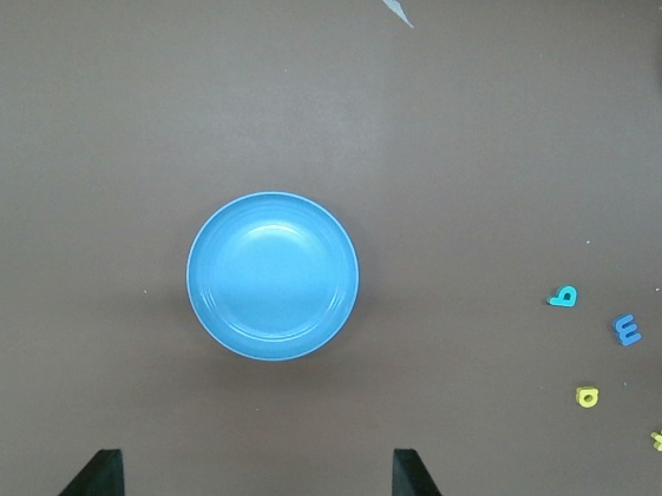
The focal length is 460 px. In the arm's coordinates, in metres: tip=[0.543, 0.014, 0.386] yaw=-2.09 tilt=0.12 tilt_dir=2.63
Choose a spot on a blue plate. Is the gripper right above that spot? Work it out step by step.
Blue plate: at (273, 263)
Going straight down, the gripper lands at: (278, 270)
Offset right in the picture ≈ -0.006 m
Offset up in the picture ≈ 0.008 m
Picture right, in the arm's axes = (cos(yaw), sin(yaw)) = (cos(-2.09), sin(-2.09)) = (-0.496, -0.868)
Picture up, in the arm's axes = (-sin(yaw), cos(yaw)) = (0.868, -0.496)
Move = offset right × picture right + offset up × picture up = -0.006 × (-0.496, -0.868) + 0.008 × (0.868, -0.496) = (0.010, 0.001) m
Target = tip + move = (0.543, 0.014) + (0.010, 0.001) = (0.553, 0.015) m
Distance to move = √(0.010² + 0.001²) = 0.010 m
Lined up (within 0.02 m)? 0.010 < 0.02, so yes
